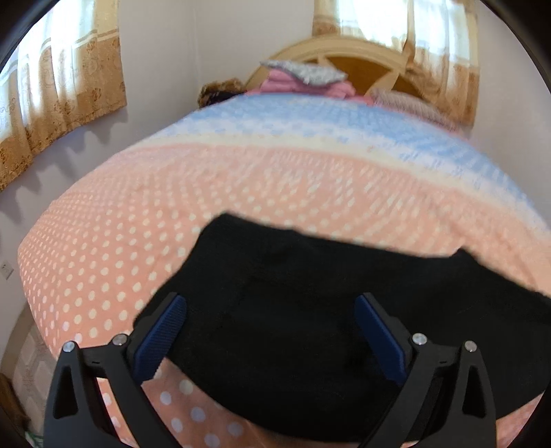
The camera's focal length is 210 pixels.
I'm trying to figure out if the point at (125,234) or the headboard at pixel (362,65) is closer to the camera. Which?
I'd say the point at (125,234).
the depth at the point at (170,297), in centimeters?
Its depth is about 10cm.
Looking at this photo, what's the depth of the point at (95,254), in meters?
Its depth is about 0.17m.
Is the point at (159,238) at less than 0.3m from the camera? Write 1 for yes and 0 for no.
1
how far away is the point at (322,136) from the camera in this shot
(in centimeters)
It's 41cm away.
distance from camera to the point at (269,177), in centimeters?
About 28cm.
